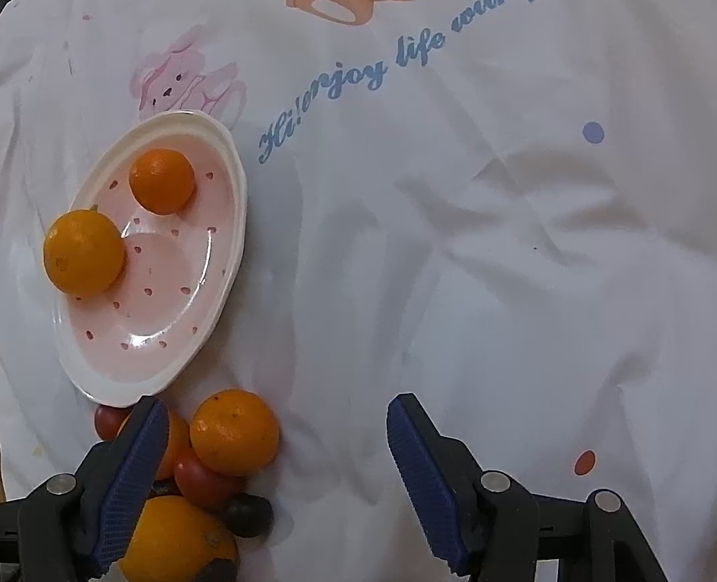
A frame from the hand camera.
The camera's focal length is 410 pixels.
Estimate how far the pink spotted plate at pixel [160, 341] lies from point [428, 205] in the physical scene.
around 17.6 centimeters
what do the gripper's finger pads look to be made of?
ridged rubber or plastic
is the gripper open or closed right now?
The gripper is open, with nothing between its fingers.
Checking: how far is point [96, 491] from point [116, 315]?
around 22.5 centimeters
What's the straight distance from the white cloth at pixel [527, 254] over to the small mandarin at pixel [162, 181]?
around 20.2 centimeters
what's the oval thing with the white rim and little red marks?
It's a pink dish with a white rim.
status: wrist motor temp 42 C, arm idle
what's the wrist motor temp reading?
42 C
